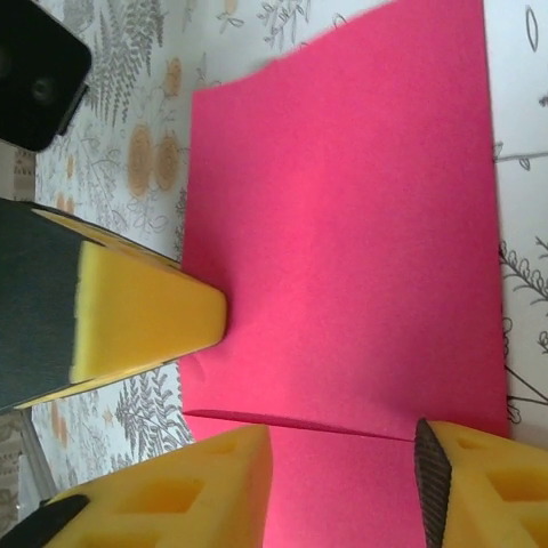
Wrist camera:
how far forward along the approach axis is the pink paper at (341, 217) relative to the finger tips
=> 4.4 cm.
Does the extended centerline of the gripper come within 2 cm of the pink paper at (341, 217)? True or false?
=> False.
